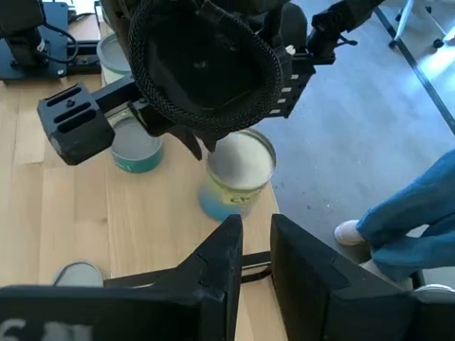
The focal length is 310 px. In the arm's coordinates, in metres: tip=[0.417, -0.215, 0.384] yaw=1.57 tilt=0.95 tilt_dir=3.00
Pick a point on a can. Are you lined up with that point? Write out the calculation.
Can: pixel (240, 175)
Spot straight below the gripper: (180, 336)
Error right in the picture ~ 0.035 m
Error up in the picture ~ 0.122 m
Picture right, in the arm's axes = (cos(yaw), sin(yaw)) = (cos(1.57), sin(1.57)) = (0.001, 1.000)
Picture up, in the arm's axes = (-sin(yaw), cos(yaw)) = (-1.000, 0.001)
Move = error right * picture right + error up * picture up = 0.035 * (0.001, 1.000) + 0.122 * (-1.000, 0.001) = (-0.122, 0.035) m
Goal = tip + move = (0.417, -0.215) + (-0.122, 0.035) = (0.295, -0.180) m
Length of the move = sqrt((-0.122)**2 + 0.035**2) = 0.127 m
Lined up (within 0.02 m)? 0.127 >= 0.02, so no
